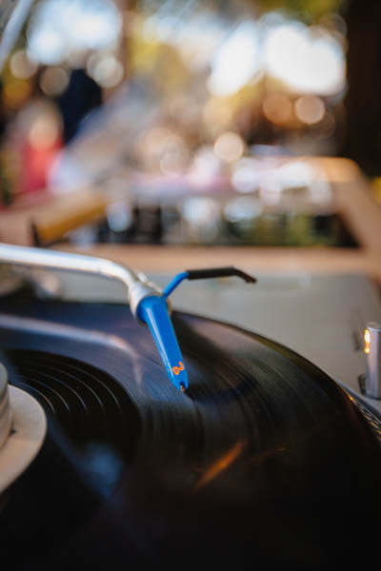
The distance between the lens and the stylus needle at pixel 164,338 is 40.5 centimeters.
